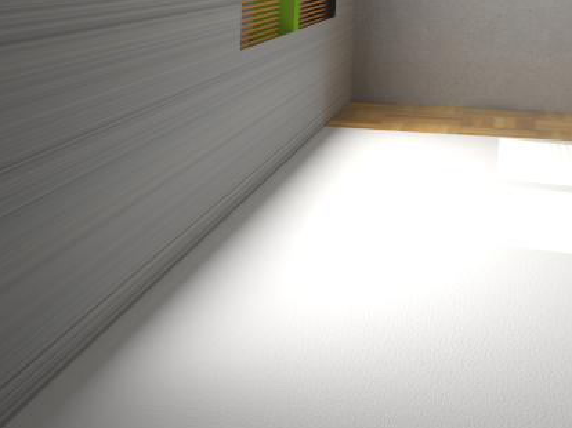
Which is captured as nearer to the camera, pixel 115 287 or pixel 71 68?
pixel 71 68

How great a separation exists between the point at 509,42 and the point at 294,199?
374cm

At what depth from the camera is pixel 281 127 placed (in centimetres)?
609

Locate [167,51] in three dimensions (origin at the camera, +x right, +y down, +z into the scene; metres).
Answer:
(-0.38, -0.52, 3.96)

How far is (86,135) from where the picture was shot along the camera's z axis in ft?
10.7

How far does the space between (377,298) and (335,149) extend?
2.85 meters

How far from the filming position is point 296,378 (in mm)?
3221

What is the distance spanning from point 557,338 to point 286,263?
113 centimetres

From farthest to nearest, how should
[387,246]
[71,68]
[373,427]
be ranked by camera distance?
[387,246]
[71,68]
[373,427]

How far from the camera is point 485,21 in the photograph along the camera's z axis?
8.60m

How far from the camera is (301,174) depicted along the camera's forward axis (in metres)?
5.98

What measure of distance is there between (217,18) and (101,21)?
4.34 feet

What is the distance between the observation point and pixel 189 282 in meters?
4.08

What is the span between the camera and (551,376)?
3.26 m

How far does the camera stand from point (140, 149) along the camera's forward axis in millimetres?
3753

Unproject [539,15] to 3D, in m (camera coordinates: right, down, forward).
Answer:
(1.80, -1.41, 8.52)

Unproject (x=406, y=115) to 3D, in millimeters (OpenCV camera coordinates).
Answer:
(810, -661, 8192)

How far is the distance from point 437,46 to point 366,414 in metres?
6.02

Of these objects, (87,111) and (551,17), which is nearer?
(87,111)

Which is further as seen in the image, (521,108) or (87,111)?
(521,108)

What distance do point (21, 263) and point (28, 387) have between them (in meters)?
0.32

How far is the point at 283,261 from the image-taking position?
14.3 feet

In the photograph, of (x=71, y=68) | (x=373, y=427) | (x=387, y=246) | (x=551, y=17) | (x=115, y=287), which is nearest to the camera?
(x=373, y=427)
